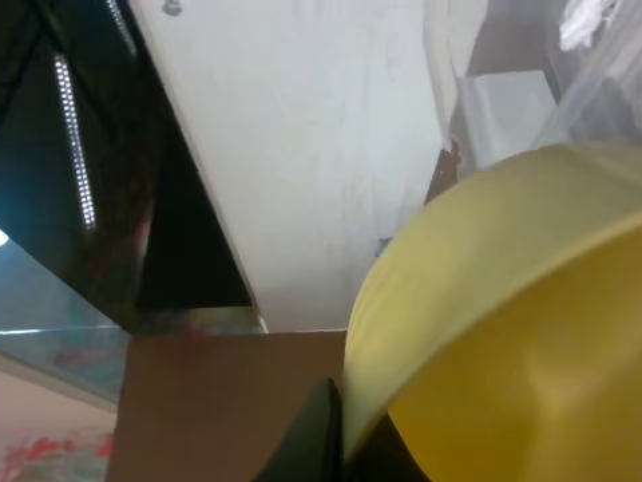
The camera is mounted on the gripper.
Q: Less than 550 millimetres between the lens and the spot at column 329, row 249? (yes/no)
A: No.
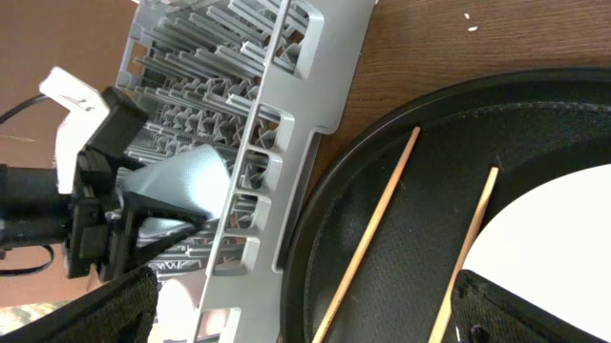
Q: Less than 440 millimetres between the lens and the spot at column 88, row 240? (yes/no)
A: Yes.
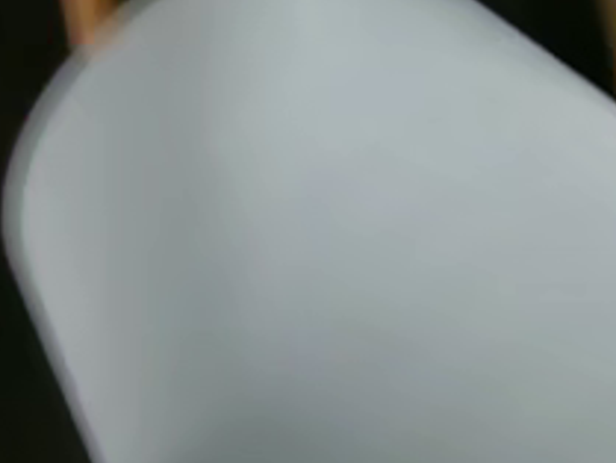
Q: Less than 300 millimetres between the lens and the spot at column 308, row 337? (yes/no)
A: Yes.
